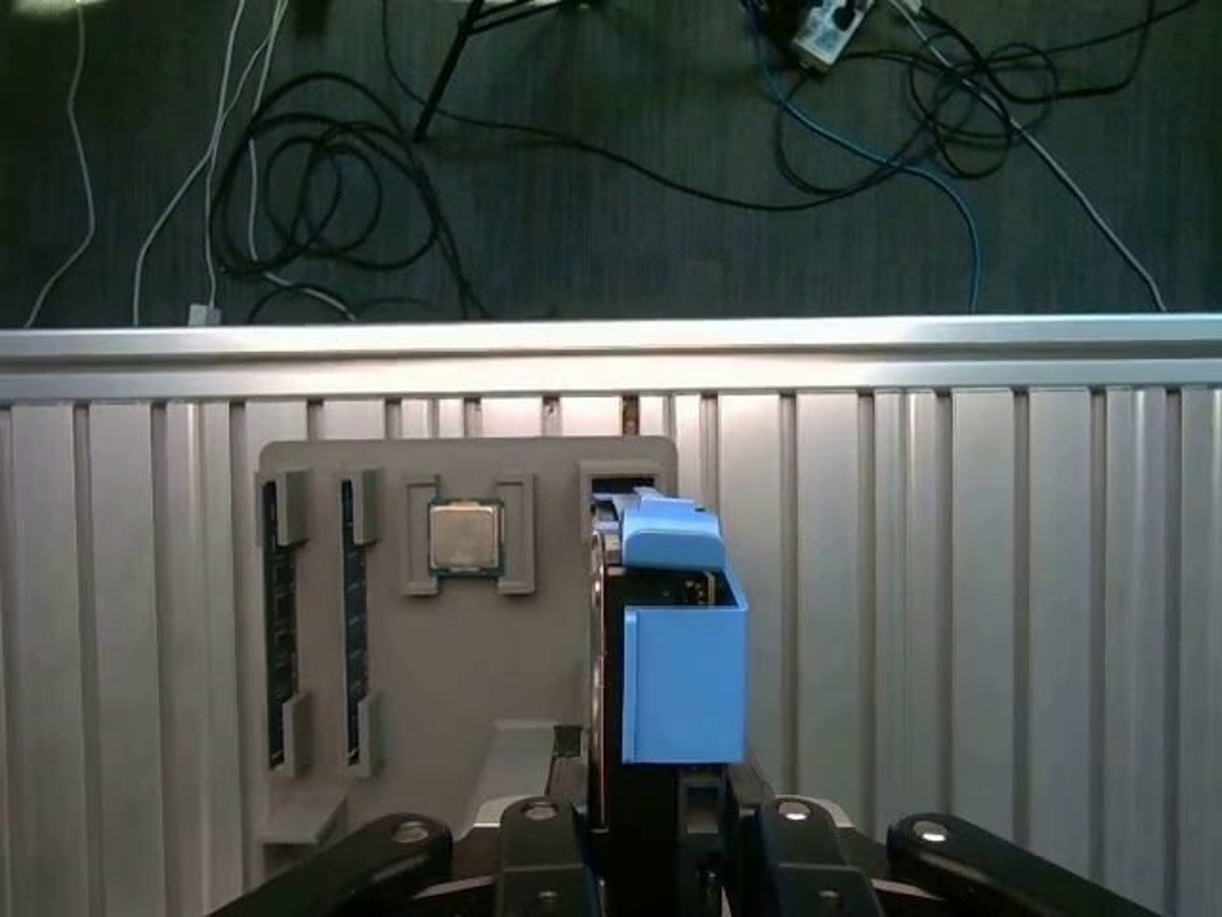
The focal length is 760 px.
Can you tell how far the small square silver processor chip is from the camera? The camera is 36.2 cm from the small square silver processor chip.
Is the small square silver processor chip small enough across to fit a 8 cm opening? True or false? True
